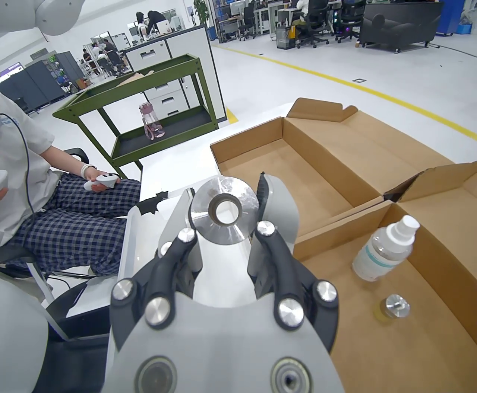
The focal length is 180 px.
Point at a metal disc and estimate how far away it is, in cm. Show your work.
Location: (221, 188)
Edges: (220, 244), (227, 176)
Size in the image = √((227 - 220)² + (244 - 176)²) = 68 px
True size ≈ 4.2 cm
Depth = focal length × true size / size in the image = 180 × 4.2 / 68 = 11.1 cm
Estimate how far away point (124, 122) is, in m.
2.674
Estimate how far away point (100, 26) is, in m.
4.224
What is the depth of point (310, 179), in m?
0.391
